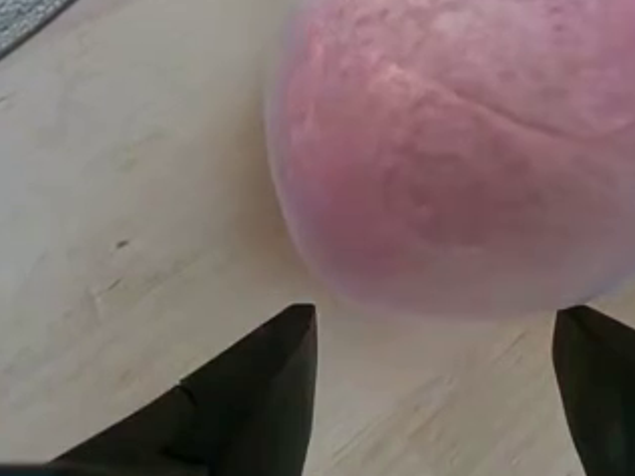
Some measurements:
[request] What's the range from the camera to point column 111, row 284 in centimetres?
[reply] 12.2 centimeters
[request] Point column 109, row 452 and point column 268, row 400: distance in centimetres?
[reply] 1.9 centimeters
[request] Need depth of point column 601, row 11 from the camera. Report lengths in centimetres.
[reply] 7.9 centimeters
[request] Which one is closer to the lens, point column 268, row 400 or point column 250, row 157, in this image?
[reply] point column 268, row 400
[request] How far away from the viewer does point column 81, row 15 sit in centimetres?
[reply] 12.7 centimeters
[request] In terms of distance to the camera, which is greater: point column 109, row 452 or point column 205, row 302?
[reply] point column 205, row 302
